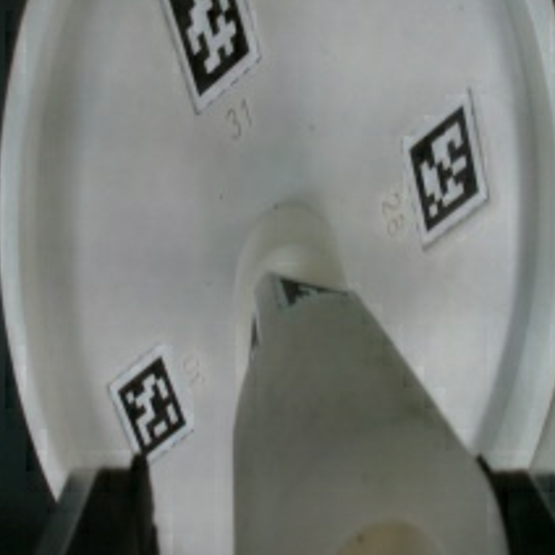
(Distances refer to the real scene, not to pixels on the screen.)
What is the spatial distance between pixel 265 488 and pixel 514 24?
12.6cm

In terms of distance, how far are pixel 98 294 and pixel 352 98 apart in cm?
10.3

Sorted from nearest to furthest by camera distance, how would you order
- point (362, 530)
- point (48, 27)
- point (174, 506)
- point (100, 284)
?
point (362, 530) < point (48, 27) < point (100, 284) < point (174, 506)

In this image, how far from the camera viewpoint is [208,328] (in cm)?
16.3

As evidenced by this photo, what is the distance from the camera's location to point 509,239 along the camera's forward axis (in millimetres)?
159

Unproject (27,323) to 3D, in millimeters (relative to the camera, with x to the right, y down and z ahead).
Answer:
(-88, 9, 147)

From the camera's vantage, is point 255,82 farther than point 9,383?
No

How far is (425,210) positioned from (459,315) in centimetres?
3.0

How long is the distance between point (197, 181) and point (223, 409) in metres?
0.055

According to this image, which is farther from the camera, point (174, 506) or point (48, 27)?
point (174, 506)

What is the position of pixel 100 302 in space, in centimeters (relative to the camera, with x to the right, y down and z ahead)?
(-6.7, 0.5, 15.9)

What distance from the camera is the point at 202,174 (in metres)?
0.151

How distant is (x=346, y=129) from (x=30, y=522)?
16.4 cm

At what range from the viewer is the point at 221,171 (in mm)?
151

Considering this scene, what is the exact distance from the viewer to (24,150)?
144mm

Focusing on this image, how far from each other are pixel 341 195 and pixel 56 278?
0.107m

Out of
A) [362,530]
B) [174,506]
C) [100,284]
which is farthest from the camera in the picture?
[174,506]

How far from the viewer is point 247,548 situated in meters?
0.076

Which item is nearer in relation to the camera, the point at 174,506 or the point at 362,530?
the point at 362,530

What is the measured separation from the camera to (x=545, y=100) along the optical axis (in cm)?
14.1

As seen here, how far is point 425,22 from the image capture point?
143mm

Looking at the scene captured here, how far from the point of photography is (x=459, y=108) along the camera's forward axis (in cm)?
14.9

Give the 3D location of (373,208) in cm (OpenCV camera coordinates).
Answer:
(3.6, -1.5, 15.6)
